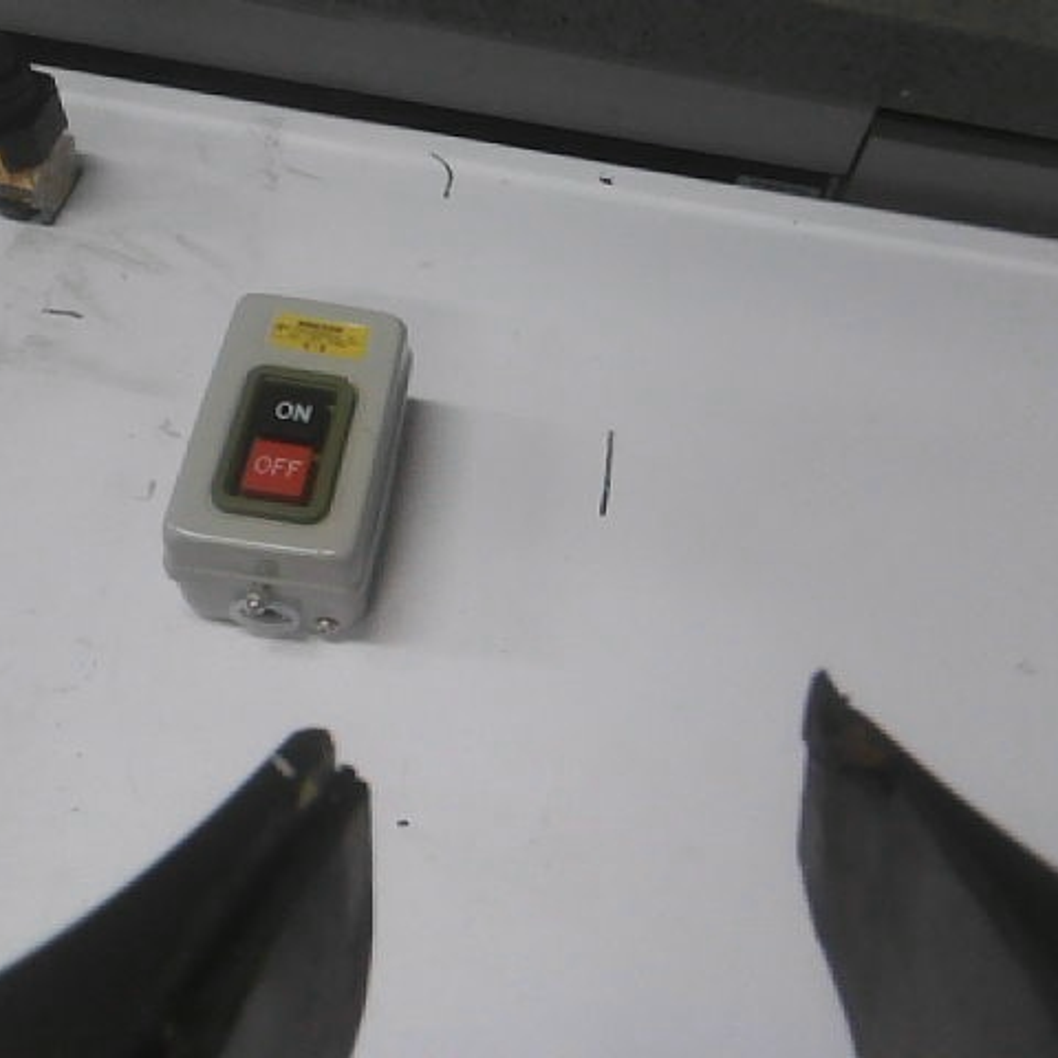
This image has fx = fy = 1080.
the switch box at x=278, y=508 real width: 61 millimetres
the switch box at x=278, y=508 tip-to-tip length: 106 millimetres
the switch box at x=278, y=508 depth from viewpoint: 307 millimetres
